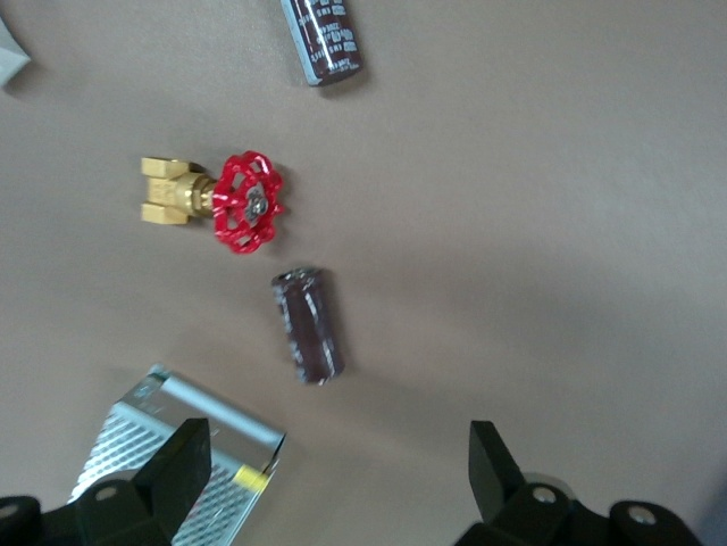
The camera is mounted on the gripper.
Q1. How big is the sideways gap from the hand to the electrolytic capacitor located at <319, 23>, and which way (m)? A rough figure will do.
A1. left by 0.01

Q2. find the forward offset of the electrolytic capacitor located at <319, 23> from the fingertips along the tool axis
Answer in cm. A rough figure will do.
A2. 5

